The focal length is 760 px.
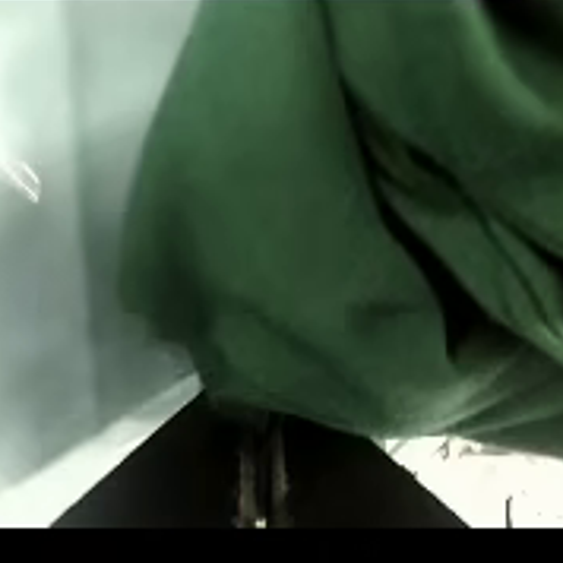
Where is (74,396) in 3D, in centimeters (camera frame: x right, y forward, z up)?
(-4.0, 14.5, -2.2)

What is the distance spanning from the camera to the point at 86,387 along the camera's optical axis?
0.479ft

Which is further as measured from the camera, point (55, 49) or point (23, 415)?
point (23, 415)

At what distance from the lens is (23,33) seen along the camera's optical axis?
0.102 meters

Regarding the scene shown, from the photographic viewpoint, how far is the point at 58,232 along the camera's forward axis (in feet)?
0.402

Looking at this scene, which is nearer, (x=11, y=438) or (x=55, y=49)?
(x=55, y=49)

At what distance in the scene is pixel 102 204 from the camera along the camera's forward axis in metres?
0.126

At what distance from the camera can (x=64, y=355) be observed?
137 millimetres

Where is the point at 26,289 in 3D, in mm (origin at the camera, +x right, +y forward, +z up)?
(-42, 123, -1)

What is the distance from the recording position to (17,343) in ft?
0.418

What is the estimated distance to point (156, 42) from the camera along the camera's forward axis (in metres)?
0.119

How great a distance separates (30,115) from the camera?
0.108 meters

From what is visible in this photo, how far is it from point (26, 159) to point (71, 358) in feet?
0.139

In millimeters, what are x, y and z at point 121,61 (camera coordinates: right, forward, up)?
(-24, 116, 34)

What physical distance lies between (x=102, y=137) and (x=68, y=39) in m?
0.017

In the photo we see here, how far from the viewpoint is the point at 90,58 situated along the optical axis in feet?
0.365

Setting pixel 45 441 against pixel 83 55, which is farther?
pixel 45 441

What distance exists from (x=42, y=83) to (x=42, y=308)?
0.128 ft
